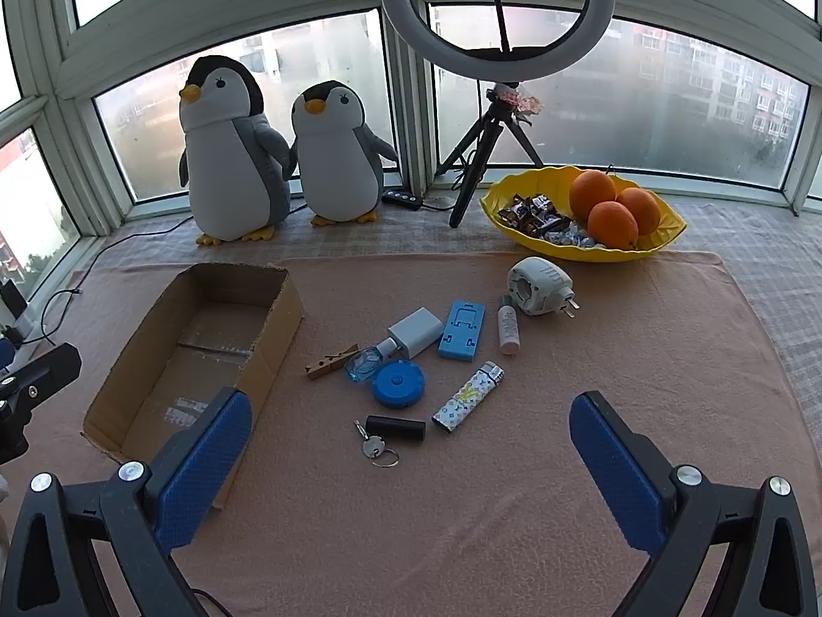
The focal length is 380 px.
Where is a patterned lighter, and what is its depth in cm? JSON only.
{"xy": [490, 375], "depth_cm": 34.2}
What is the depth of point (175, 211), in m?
0.675
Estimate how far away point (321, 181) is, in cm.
52.5
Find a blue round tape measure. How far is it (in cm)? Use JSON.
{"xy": [398, 383], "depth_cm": 34.2}
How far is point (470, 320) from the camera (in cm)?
40.0
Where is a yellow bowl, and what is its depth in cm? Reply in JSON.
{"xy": [551, 181], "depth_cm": 54.9}
